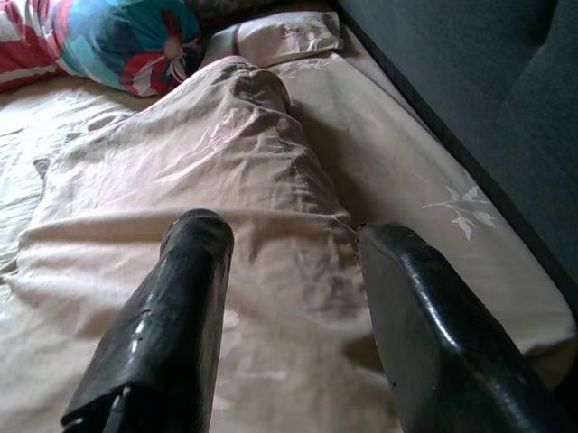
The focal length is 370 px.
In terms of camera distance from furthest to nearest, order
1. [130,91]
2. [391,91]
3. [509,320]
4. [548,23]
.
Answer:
[130,91] → [391,91] → [509,320] → [548,23]

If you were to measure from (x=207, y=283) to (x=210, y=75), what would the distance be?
47.6cm

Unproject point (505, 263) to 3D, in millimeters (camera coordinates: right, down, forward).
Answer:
(214, 47, 349)

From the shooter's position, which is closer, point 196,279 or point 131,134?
point 196,279

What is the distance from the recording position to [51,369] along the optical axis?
0.286 m

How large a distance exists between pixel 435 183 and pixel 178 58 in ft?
1.787

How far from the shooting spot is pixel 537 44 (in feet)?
0.844

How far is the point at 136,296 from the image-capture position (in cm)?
6.5

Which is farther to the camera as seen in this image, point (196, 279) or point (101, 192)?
point (101, 192)

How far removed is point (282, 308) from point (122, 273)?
0.532ft

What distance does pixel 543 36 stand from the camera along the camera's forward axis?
25.1 centimetres

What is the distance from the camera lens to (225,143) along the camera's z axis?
37.2cm

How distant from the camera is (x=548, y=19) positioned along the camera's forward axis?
0.244 m

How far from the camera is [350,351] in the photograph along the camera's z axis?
0.216m

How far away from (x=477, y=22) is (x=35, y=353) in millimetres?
471

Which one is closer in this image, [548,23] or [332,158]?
[548,23]

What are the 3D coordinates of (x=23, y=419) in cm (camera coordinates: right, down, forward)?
(-19.7, 15.2, 26.9)

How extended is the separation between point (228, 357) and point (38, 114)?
907 millimetres

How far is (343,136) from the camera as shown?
0.520 meters

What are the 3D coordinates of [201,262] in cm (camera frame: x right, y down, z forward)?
(-1.7, 0.9, 7.1)

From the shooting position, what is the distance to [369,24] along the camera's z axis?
60.3 centimetres

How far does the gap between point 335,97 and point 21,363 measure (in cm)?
52.0

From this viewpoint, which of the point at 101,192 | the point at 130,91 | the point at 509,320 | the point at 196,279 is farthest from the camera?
the point at 130,91
